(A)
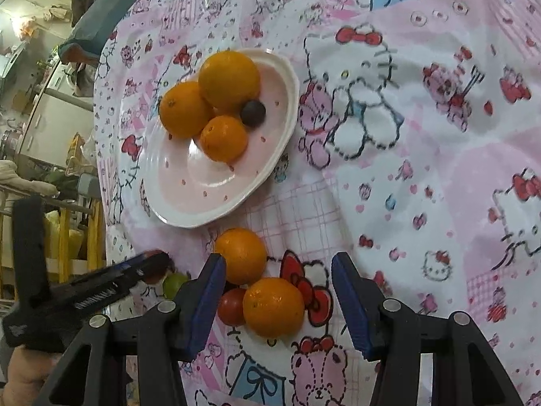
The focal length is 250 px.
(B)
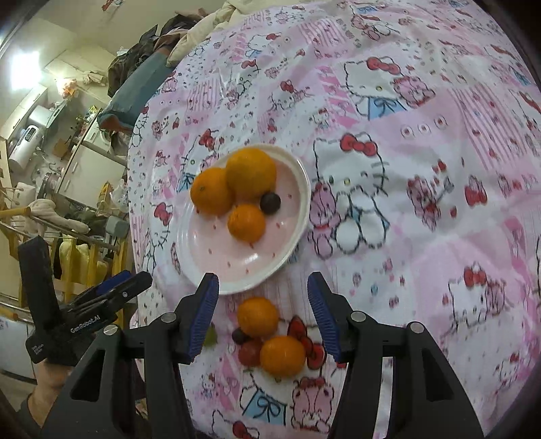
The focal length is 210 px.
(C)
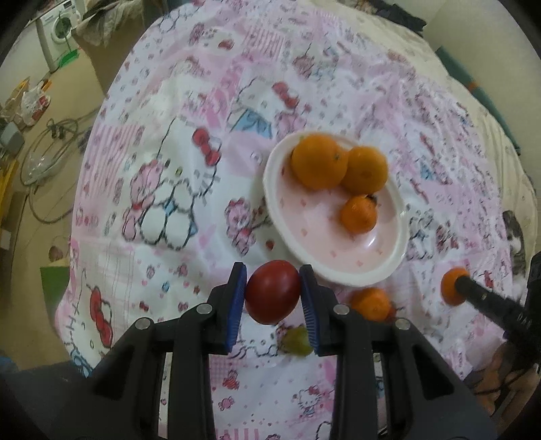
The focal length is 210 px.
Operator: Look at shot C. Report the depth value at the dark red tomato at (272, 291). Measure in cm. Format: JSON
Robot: {"value_cm": 10.4}
